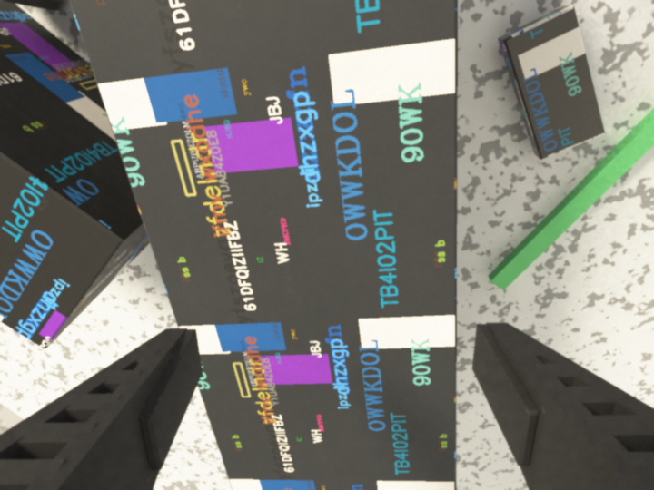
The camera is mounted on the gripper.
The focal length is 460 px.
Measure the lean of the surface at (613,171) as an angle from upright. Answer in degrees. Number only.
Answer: 90
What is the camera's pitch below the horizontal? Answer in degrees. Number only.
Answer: 62
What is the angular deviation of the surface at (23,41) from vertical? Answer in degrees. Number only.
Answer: 0
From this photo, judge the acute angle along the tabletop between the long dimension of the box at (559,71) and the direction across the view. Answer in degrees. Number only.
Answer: 63
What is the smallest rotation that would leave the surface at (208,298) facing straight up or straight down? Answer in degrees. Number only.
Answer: 0
